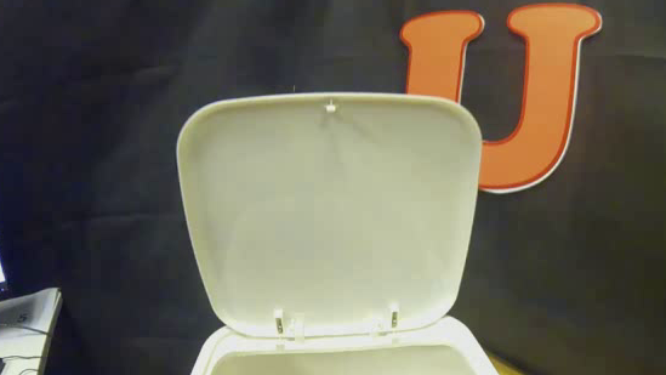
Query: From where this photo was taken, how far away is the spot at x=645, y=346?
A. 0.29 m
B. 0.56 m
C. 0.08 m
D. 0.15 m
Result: A. 0.29 m
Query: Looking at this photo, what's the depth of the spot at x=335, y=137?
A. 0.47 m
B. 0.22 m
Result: B. 0.22 m
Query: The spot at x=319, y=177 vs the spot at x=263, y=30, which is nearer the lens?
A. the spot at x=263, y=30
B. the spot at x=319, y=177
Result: B. the spot at x=319, y=177
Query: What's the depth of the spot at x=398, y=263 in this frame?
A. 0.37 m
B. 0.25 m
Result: B. 0.25 m
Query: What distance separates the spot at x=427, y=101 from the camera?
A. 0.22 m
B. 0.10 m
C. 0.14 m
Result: A. 0.22 m
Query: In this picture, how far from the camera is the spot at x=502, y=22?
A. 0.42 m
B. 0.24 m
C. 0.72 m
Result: A. 0.42 m
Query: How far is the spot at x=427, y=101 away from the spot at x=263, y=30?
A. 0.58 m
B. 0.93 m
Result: A. 0.58 m
